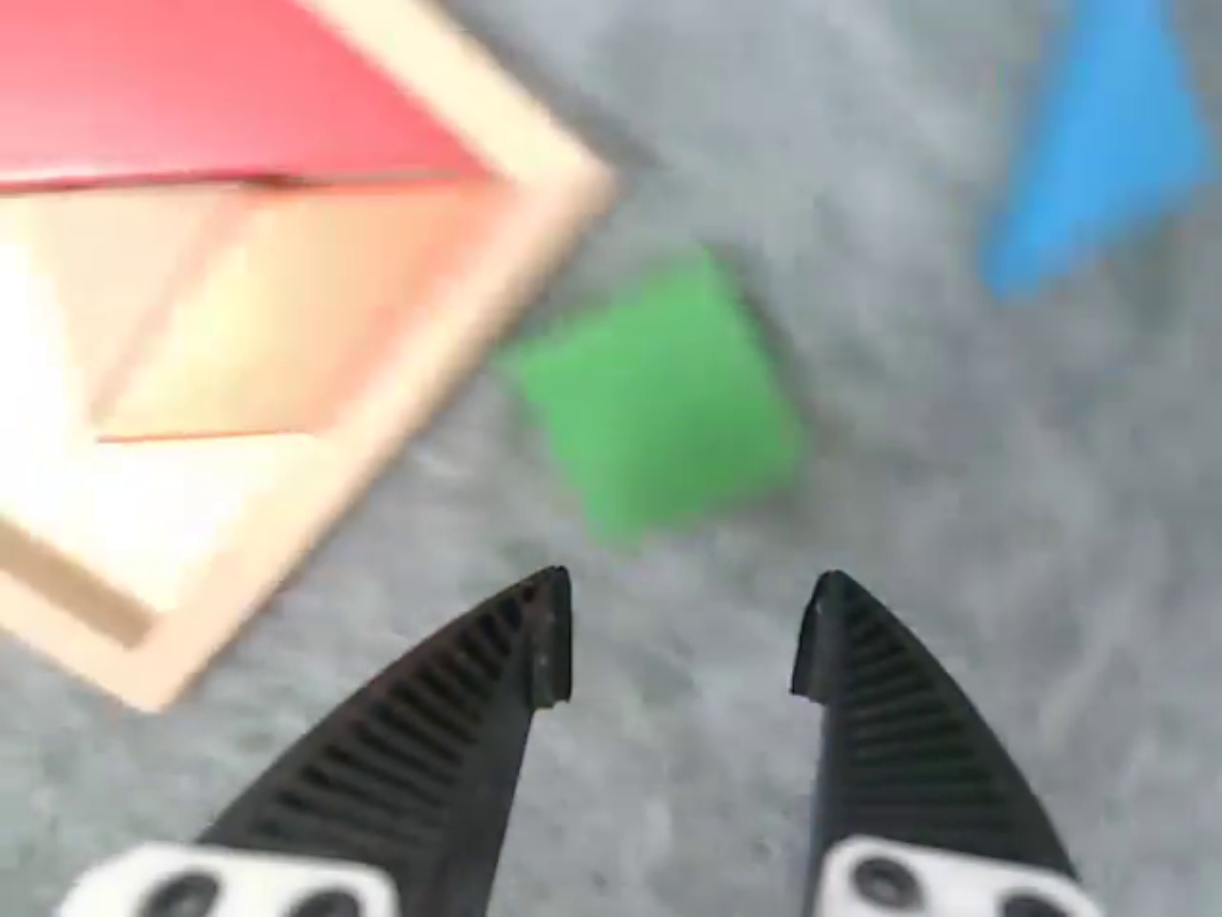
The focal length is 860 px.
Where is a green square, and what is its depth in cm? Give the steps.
Location: (659, 392)
Edges: (557, 460), (774, 349)
Apparent size = √((774 − 557)² + (460 − 349)²) = 244 px
Actual size ≈ 4.0 cm
Depth = focal length × actual size / apparent size = 860 × 4.0 / 244 = 14.1 cm
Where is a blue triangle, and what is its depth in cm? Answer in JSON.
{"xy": [1108, 144], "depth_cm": 12.2}
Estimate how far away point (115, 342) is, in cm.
13.2
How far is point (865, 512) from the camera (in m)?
0.150
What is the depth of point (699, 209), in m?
0.133
